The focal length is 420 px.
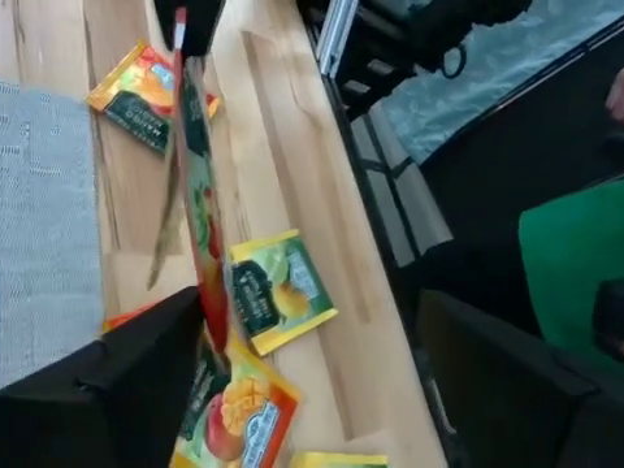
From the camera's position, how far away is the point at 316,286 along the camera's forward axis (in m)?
0.289

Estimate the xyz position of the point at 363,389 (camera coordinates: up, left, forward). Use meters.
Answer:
(-0.104, -0.034, 0.284)

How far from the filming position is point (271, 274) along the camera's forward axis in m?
0.266

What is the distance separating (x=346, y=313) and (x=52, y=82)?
23.4 centimetres

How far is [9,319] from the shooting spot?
16.4 cm

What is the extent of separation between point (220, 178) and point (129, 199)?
6.7 cm

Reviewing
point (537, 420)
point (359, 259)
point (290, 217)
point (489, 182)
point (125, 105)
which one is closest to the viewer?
point (537, 420)

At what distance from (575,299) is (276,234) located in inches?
21.76

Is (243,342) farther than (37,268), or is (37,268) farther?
(243,342)

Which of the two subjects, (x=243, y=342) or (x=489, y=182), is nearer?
(x=243, y=342)

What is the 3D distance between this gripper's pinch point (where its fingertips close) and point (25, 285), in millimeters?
142

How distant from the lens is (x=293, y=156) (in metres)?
0.340

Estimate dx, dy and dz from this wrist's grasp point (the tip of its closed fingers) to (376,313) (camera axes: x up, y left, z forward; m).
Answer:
(-0.041, -0.046, 0.218)

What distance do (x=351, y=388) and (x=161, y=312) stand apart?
0.715 ft

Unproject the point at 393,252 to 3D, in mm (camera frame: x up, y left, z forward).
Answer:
(-17, -71, 379)

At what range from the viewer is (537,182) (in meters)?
1.969

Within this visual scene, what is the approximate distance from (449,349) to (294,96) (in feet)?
1.063

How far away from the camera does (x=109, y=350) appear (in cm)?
6.7

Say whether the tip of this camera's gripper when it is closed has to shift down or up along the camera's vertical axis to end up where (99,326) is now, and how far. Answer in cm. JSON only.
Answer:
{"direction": "down", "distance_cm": 2.3}

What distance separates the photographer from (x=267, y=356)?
244 mm

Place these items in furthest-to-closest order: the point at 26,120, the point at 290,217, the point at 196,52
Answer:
the point at 290,217 → the point at 26,120 → the point at 196,52

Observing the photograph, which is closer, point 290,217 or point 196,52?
point 196,52

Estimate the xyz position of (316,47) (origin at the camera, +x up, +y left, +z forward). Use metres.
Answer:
(0.195, -0.004, 0.443)

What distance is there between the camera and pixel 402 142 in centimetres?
246.9

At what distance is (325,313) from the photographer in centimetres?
28.7

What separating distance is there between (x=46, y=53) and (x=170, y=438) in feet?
0.781

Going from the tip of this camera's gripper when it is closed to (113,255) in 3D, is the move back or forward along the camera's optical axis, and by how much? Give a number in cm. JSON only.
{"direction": "forward", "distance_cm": 9.6}
